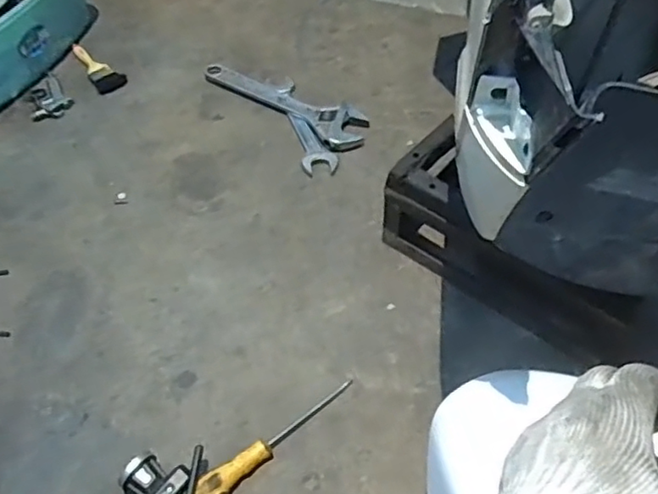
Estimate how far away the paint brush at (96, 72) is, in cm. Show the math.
Opposite edges: (72, 47), (126, 83)
Actual size across the view ≈ 13.5 cm
Size in pixels = √((126 − 72)² + (83 − 47)²) = 65 px
Focal length ≈ 590 px
Depth = focal length × actual size ÷ size in pixels = 590 × 13.5 ÷ 65 = 122.5 cm
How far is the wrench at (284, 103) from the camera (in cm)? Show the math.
Opposite edges: (213, 64), (360, 145)
Actual size across the view ≈ 32.7 cm
Size in pixels = √((360 − 213)² + (145 − 64)²) = 168 px
Depth = focal length × actual size ÷ size in pixels = 590 × 32.7 ÷ 168 = 114.8 cm
